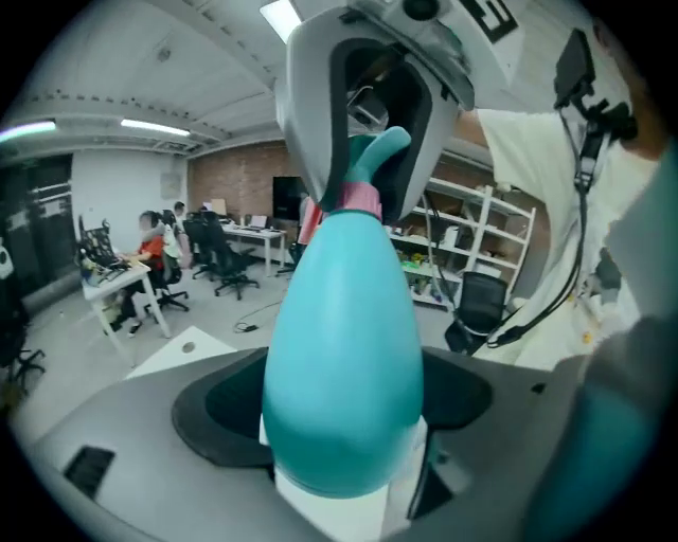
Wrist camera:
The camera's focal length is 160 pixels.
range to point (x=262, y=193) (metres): 2.90
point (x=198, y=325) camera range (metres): 1.52
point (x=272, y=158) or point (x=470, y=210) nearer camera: point (x=470, y=210)
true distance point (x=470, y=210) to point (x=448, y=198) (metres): 0.46
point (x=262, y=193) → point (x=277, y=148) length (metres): 0.94
